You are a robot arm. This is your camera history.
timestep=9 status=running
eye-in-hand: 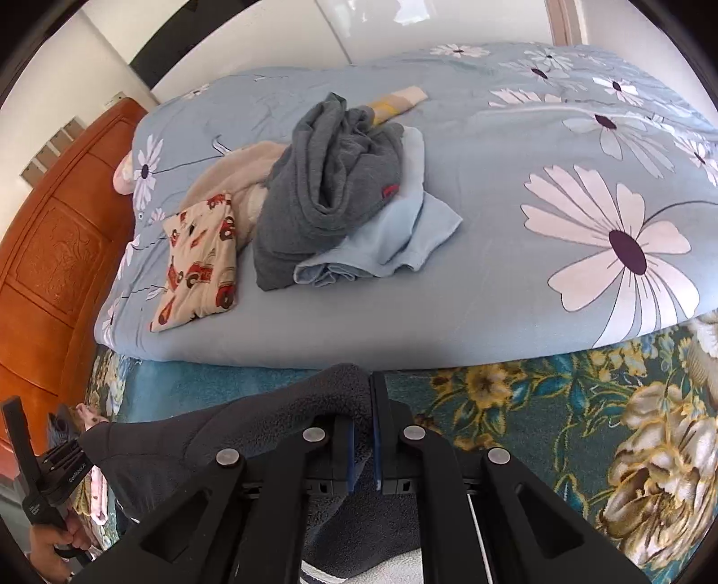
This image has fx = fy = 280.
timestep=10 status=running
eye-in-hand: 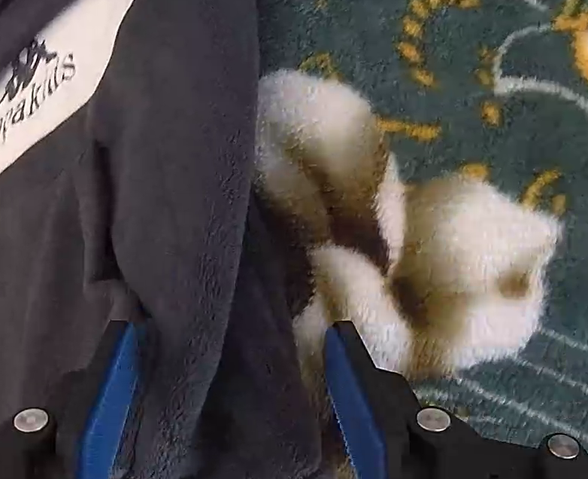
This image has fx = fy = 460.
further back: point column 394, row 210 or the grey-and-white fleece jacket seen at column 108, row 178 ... grey-and-white fleece jacket seen at column 108, row 178
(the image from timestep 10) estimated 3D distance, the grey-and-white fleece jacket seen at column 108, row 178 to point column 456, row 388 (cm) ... 13.3
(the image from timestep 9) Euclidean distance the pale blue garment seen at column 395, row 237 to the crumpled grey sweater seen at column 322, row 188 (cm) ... 7.6
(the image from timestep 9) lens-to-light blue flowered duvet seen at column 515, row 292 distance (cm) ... 19.4
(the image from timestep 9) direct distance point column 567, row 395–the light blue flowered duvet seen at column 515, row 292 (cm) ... 10.2
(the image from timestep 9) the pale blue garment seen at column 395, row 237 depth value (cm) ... 23.4
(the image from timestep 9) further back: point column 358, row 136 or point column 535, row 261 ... point column 358, row 136
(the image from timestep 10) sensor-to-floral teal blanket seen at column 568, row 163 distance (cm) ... 9.5
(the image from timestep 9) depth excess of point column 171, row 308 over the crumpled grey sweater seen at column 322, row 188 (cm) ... 14.9
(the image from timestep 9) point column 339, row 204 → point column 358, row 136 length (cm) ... 11.7
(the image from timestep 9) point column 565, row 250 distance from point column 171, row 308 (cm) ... 49.5
